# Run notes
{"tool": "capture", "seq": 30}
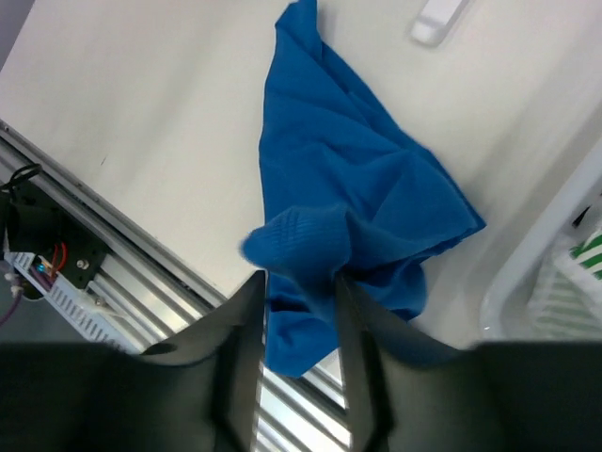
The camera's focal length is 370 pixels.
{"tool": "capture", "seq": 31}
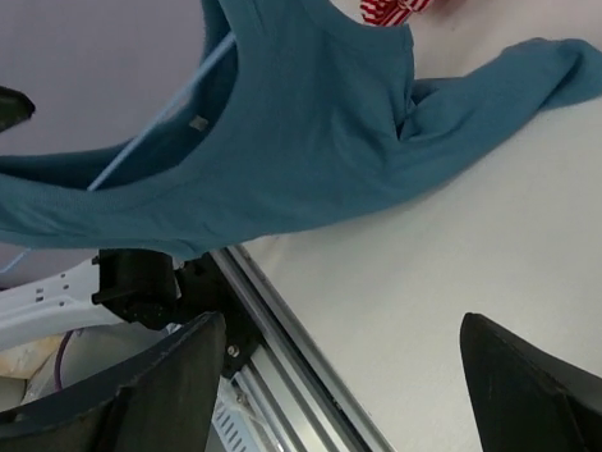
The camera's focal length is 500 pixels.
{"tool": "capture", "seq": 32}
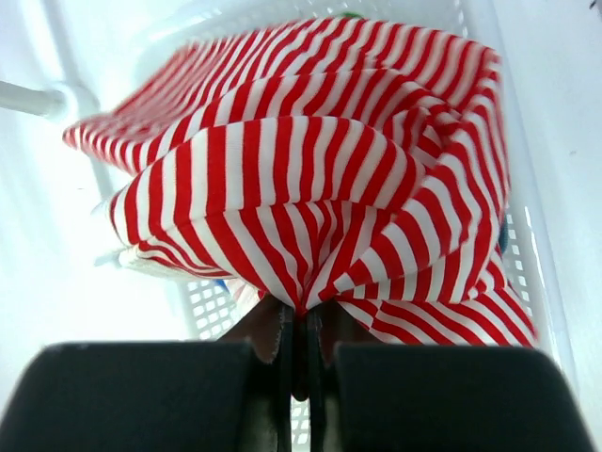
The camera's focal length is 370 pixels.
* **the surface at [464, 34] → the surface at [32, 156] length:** 471 mm
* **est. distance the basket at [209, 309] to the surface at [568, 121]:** 337 mm
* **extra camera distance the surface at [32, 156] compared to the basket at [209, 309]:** 129 mm
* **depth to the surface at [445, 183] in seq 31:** 466 mm
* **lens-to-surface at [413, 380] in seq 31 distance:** 423 mm
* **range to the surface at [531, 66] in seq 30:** 336 mm
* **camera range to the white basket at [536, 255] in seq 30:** 234 mm
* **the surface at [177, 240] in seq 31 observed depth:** 425 mm
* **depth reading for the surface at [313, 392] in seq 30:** 379 mm
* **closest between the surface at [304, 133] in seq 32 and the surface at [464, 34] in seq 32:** the surface at [304, 133] in seq 32
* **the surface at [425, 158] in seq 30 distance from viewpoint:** 347 mm
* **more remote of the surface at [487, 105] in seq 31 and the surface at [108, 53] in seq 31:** the surface at [108, 53] in seq 31
